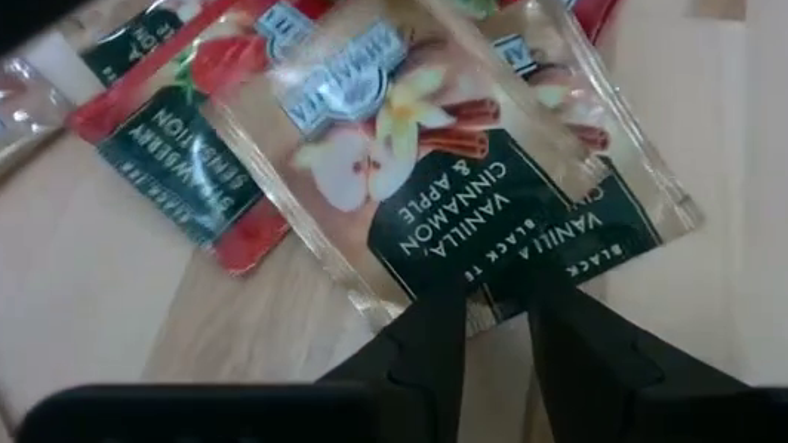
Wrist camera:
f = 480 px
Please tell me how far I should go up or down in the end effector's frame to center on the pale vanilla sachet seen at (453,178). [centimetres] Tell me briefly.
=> The gripper should go 2.3 centimetres up.
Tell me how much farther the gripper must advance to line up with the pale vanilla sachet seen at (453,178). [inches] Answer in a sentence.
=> The along-axis distance from the fingertips to the pale vanilla sachet seen at (453,178) works out to 0.6 inches.
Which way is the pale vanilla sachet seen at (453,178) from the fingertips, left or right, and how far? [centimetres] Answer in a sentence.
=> Taken left-right from the claw, the pale vanilla sachet seen at (453,178) is located 1.1 centimetres to the left.
